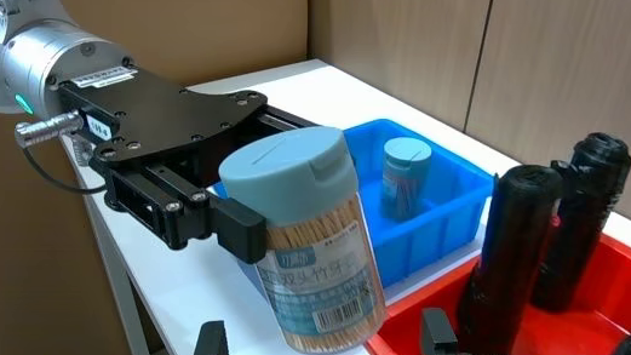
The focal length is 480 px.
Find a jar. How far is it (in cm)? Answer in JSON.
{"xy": [309, 240], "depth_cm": 16.6}
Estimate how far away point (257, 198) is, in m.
0.162
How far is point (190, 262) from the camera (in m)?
0.467
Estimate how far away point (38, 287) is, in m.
0.812
